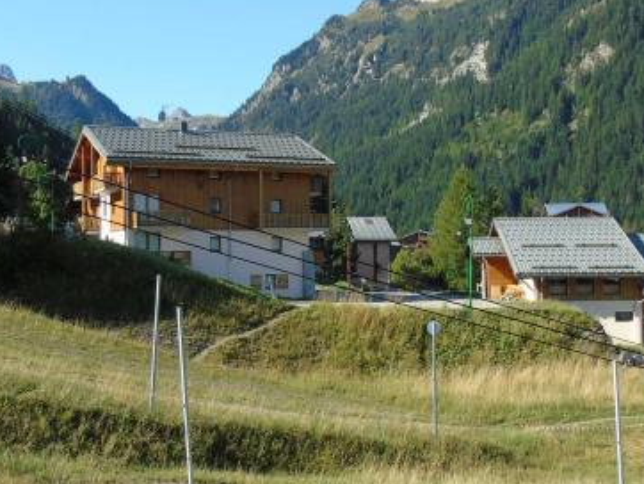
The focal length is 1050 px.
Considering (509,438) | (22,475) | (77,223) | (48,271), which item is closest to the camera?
(22,475)

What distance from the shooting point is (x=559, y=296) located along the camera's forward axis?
7186 centimetres

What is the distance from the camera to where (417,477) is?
939 inches

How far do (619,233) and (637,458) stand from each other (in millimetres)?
47193

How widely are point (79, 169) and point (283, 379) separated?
37.7m

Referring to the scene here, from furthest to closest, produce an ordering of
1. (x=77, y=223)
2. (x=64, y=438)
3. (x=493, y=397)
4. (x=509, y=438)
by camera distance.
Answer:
1. (x=77, y=223)
2. (x=493, y=397)
3. (x=509, y=438)
4. (x=64, y=438)

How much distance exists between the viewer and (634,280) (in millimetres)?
71911

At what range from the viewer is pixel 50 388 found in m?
24.4

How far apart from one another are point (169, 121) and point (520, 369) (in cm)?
3598

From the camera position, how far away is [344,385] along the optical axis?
40189 millimetres

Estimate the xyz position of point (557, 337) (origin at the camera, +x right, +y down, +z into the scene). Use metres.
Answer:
(10.54, 4.25, 46.49)

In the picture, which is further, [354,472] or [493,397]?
[493,397]

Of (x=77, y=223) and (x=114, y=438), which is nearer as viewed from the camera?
(x=114, y=438)

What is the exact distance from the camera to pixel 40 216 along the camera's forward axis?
75.6 m

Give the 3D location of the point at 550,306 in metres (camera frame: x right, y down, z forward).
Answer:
(11.95, 3.40, 54.38)

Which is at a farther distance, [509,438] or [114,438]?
[509,438]

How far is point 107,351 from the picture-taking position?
3704 cm

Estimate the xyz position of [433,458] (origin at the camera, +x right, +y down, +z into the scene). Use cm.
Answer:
(280, 542, 2625)

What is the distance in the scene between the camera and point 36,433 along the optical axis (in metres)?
22.4

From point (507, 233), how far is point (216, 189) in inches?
955

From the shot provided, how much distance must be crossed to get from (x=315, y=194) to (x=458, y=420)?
2893 centimetres

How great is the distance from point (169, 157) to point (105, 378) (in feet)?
103

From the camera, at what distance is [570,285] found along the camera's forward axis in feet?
236
